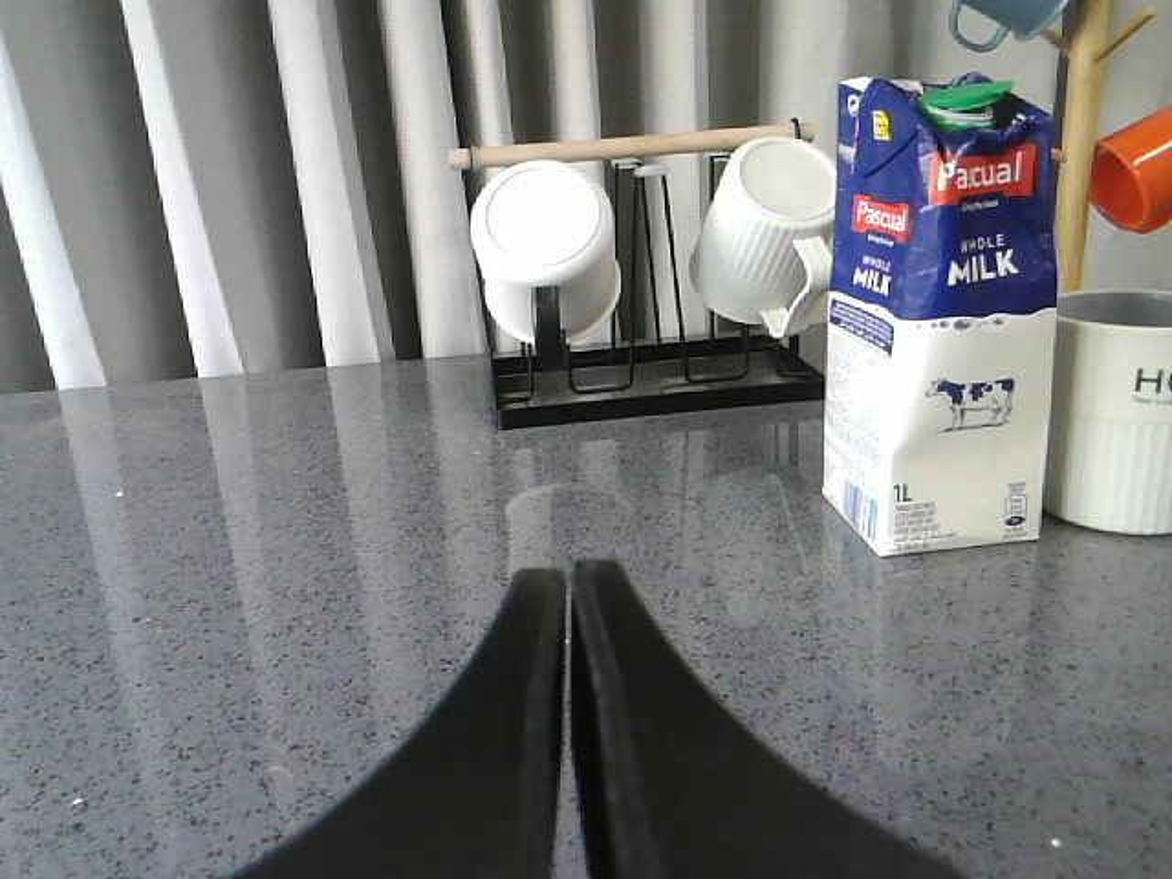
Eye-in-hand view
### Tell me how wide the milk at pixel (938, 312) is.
97 mm

